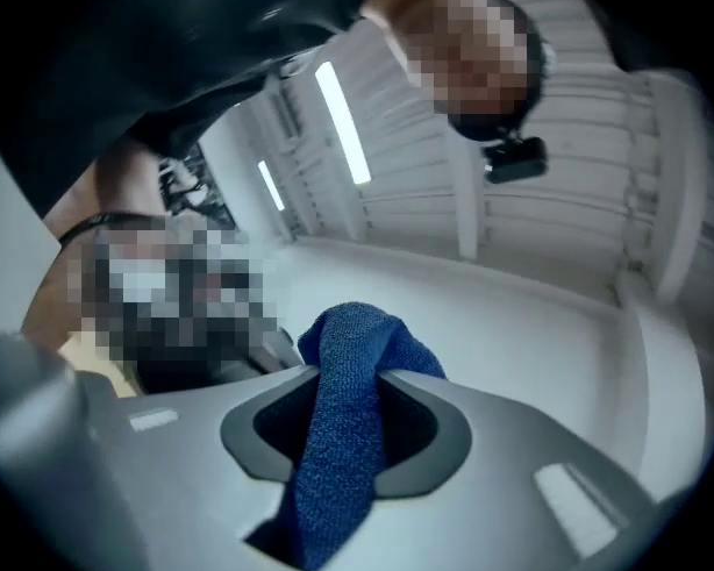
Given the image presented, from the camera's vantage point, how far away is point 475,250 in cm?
136.4

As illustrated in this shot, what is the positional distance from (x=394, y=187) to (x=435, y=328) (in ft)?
5.109

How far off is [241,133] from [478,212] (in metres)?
4.332

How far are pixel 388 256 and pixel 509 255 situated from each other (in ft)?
4.036

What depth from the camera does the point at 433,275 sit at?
4.925 feet

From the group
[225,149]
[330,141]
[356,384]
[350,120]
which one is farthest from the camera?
[225,149]

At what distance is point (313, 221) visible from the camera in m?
3.387

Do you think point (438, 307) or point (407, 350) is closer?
point (407, 350)

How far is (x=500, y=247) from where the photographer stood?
1.335 meters

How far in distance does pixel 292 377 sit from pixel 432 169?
6.094ft

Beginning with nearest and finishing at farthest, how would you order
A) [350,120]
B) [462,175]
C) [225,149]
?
[462,175] < [350,120] < [225,149]

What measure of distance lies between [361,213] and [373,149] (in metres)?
0.946

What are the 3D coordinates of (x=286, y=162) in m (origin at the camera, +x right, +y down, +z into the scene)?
(-1.335, -2.360, 2.792)

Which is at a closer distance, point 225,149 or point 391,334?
point 391,334

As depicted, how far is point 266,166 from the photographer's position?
2.974 m

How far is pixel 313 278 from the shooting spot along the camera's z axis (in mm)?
2191

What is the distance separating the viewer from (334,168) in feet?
6.713

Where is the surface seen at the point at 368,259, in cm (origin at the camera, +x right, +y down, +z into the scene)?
(13.5, -31.2, 211.9)

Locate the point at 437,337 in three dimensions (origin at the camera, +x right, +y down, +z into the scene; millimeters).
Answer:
(506, 329, 1026)

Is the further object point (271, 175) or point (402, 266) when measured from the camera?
point (271, 175)

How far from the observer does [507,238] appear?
130.1cm

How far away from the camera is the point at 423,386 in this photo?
0.239 ft
